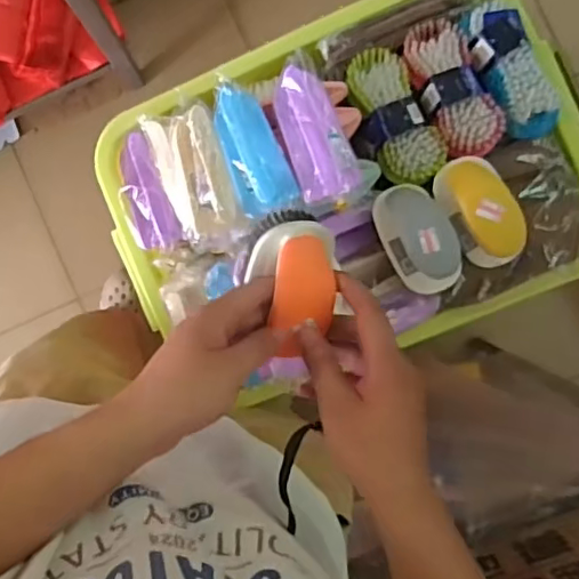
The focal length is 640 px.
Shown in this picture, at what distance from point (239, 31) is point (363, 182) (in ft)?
3.095

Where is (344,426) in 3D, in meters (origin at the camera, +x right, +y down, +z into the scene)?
(0.033, 0.090, 0.442)

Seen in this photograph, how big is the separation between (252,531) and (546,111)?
0.520 metres

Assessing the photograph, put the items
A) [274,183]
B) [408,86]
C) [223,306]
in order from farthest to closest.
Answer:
[408,86] → [274,183] → [223,306]

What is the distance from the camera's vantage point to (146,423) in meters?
0.384

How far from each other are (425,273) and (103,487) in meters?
0.392

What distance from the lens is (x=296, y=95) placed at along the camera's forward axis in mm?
625

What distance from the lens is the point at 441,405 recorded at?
1247 mm

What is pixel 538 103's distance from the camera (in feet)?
2.257

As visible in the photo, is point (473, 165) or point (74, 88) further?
point (74, 88)

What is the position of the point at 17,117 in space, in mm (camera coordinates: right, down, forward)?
(-646, -411, 1408)

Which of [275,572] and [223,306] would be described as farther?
[223,306]

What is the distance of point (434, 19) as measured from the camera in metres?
0.710

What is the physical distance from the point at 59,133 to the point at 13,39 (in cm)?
30.3

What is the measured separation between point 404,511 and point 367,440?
4.8cm

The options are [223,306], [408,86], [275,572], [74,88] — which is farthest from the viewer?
[74,88]

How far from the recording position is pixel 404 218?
2.171ft

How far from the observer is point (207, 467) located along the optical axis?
0.525 m

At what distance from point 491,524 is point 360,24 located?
570mm

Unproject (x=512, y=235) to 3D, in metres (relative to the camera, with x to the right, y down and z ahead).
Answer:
(0.210, -0.054, 0.668)

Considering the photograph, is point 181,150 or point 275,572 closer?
point 275,572

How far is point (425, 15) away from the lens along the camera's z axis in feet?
2.338

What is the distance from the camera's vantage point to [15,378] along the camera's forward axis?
64.5 centimetres
